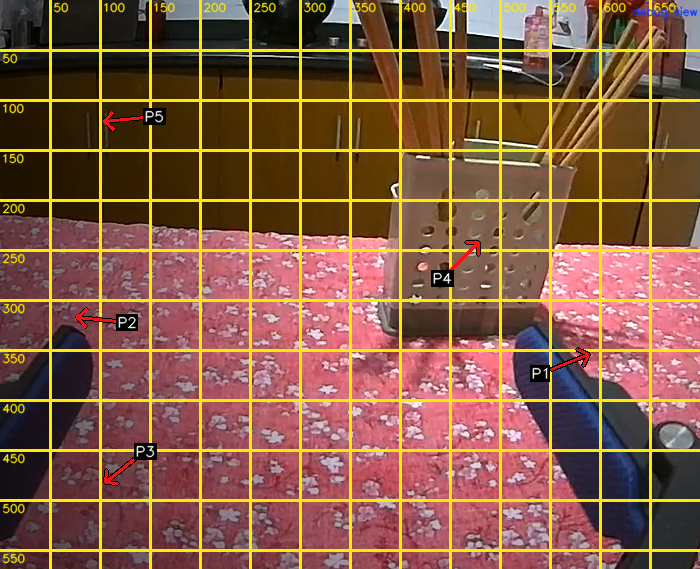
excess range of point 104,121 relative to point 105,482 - 1.10 m
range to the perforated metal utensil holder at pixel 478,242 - 0.37 m
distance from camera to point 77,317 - 0.36 m
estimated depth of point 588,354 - 0.38 m
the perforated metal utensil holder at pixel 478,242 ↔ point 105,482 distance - 0.29 m
